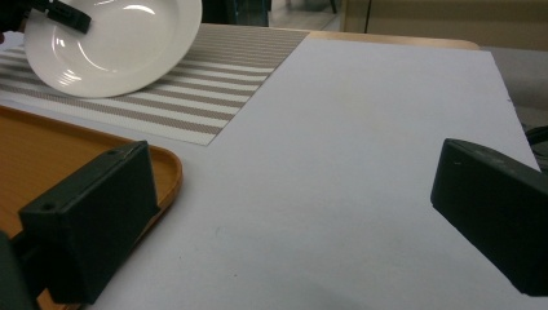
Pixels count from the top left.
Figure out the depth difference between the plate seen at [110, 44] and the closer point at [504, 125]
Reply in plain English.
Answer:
By about 11.4 cm.
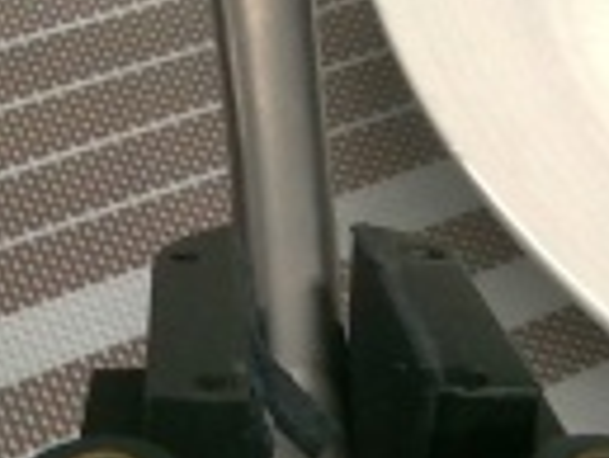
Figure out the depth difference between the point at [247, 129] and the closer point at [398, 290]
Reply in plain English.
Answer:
By about 2.0 cm.
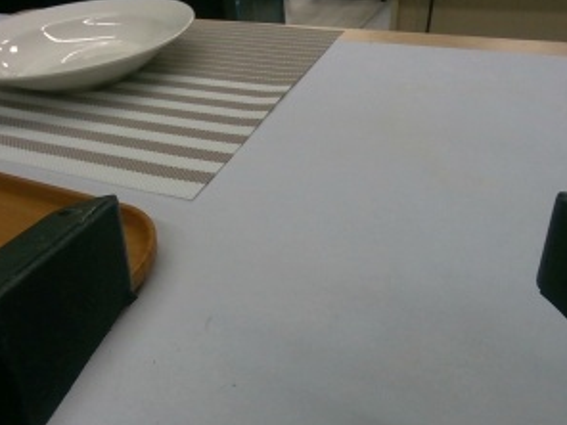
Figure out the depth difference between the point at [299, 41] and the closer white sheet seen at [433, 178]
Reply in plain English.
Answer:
By about 19.6 cm.
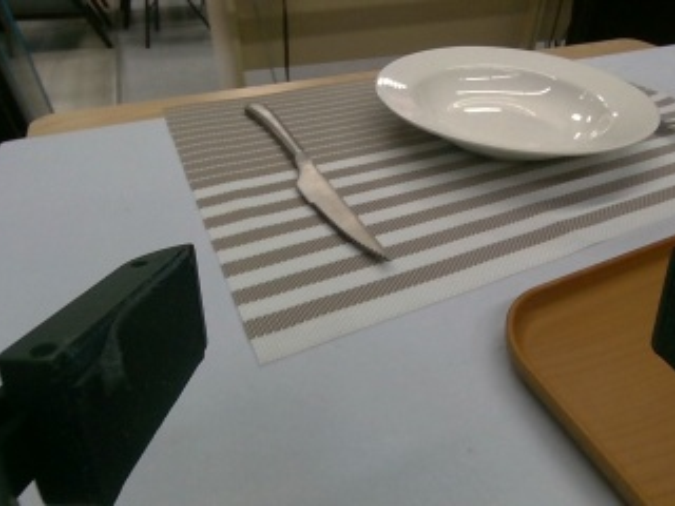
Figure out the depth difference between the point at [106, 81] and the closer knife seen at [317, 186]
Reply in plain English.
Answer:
By about 215.7 cm.
